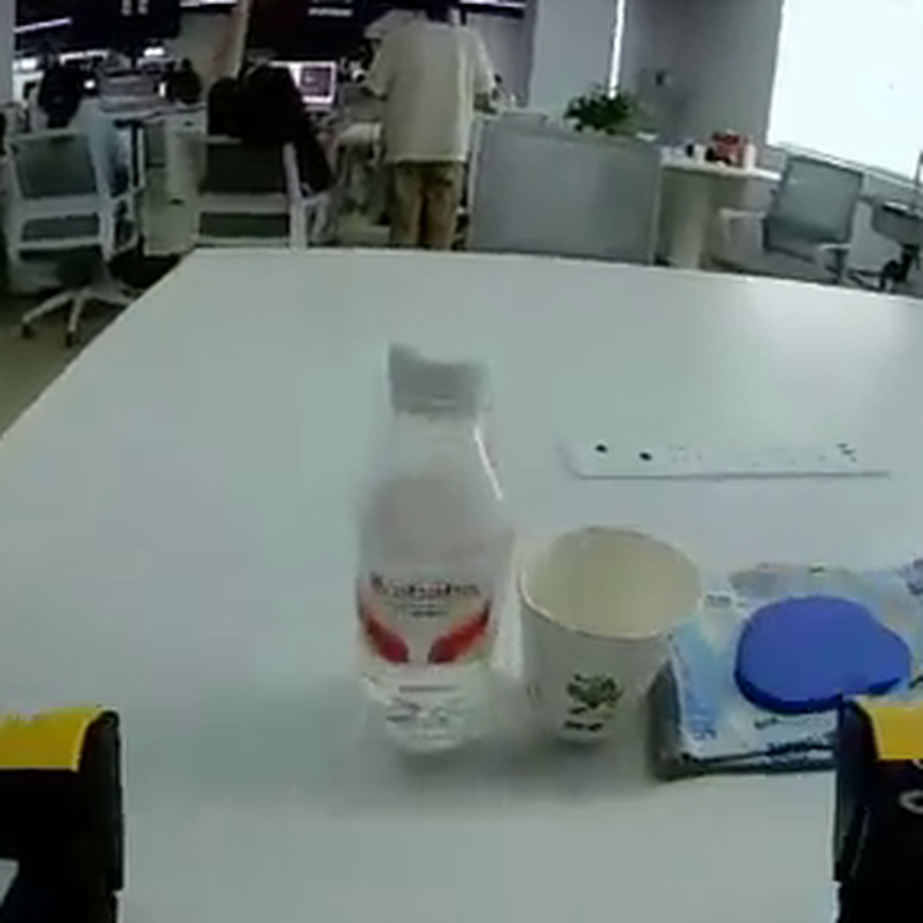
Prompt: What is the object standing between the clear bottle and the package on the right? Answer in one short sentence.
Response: It is a white paper cup.

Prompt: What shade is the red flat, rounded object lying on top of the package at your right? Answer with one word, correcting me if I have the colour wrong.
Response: Blue

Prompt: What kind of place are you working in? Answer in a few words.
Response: An open office

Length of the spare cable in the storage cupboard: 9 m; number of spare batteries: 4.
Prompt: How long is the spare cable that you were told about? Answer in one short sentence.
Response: The spare cable is 9 m long.

Prompt: Does the bottle at 432,557 measure wider than 0.1 m across? Reply YES or NO.
Response: NO.

Prompt: Which is closest to the camera between the blue packs at 847,648 and the bottle at 432,557?
Response: The bottle.

